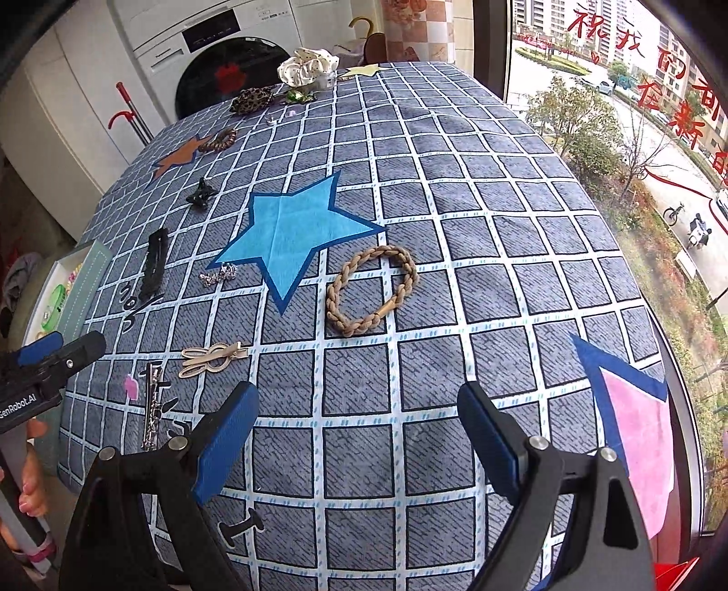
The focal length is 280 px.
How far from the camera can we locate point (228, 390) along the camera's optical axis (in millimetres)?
147

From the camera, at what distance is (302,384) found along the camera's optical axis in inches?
5.60

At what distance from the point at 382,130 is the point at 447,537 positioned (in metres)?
0.343

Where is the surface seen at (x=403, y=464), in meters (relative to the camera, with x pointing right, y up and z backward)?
(0.022, -0.073, -0.117)

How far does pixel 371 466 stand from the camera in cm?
11.9

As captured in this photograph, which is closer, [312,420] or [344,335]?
[312,420]

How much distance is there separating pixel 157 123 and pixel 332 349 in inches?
47.20

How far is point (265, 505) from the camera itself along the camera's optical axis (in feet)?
0.374

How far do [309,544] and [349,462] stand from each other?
0.052 meters

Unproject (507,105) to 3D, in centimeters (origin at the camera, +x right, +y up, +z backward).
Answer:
(20.6, 28.1, -26.4)

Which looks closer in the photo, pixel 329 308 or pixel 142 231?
pixel 329 308

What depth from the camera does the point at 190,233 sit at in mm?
223

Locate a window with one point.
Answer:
(637, 159)

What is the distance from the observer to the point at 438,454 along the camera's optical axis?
0.381 ft

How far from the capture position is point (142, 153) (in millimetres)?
445

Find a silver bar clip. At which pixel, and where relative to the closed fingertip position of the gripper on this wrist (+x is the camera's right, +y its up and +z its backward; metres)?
[153,412], offset (-0.137, -0.032, -0.013)

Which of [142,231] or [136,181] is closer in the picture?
[142,231]

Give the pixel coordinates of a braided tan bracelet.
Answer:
[371, 291]

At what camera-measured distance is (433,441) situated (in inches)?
4.70

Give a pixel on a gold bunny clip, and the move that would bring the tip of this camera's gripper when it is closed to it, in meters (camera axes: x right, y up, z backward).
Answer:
(214, 358), offset (-0.088, 0.007, -0.025)

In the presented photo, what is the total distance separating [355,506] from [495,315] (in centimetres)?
12.4
